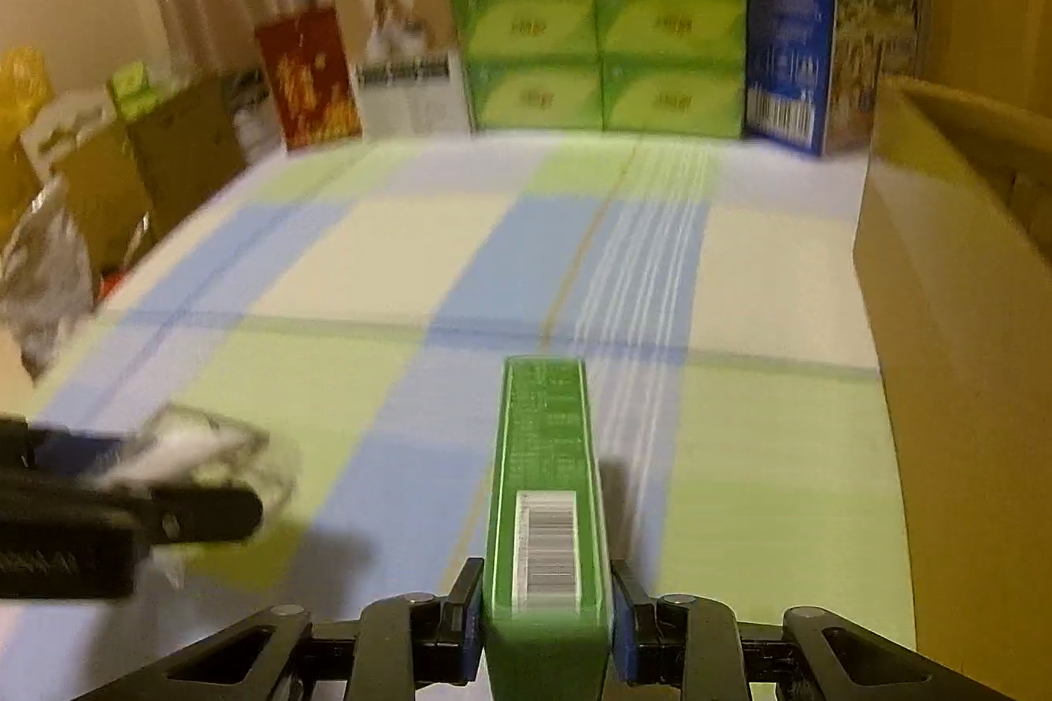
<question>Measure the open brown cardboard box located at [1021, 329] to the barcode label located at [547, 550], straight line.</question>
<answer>Approximately 0.14 metres.</answer>
